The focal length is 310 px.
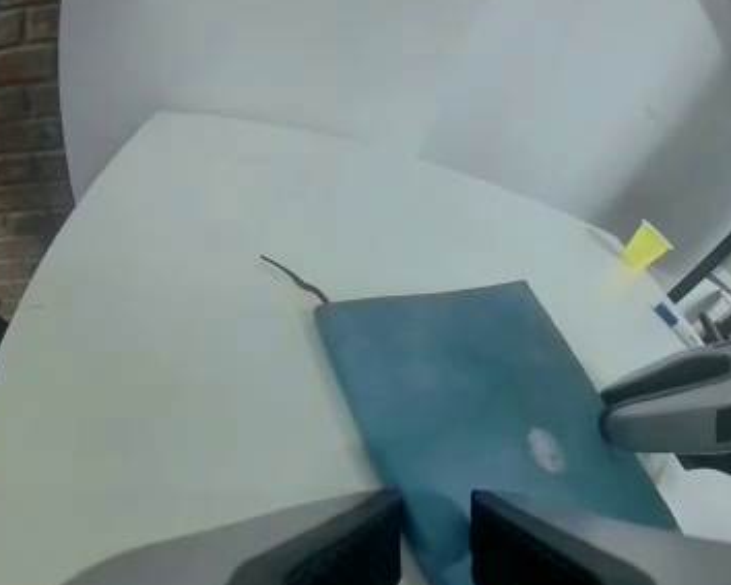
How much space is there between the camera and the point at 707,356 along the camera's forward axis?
0.385 ft

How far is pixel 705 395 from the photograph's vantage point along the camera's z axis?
0.089 metres

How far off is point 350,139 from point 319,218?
188mm

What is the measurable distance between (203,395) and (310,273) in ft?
0.279

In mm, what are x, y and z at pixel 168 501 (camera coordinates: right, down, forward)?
(-66, 62, 81)

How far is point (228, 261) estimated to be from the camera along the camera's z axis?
0.164m

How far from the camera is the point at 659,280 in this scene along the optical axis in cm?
108.1

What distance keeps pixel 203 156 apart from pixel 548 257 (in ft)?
1.115

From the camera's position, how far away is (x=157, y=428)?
0.097 m

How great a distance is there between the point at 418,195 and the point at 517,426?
233 millimetres

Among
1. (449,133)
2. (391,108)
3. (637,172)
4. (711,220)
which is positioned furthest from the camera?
(711,220)

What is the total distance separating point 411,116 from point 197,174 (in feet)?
0.803

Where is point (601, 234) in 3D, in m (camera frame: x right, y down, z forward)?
(0.452, -0.131, 0.502)

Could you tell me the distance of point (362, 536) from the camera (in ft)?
0.238

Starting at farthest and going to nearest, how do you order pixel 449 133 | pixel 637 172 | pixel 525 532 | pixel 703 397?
1. pixel 637 172
2. pixel 449 133
3. pixel 703 397
4. pixel 525 532

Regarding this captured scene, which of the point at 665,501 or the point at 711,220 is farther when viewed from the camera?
the point at 711,220

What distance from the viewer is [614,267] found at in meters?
0.390

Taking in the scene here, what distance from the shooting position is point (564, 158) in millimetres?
609

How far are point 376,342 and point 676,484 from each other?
23.9 centimetres

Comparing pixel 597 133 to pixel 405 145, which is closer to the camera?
pixel 405 145

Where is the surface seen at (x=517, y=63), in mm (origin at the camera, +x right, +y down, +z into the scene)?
(241, -416, 456)

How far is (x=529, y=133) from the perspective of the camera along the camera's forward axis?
1.837 ft

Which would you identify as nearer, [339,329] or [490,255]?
[339,329]
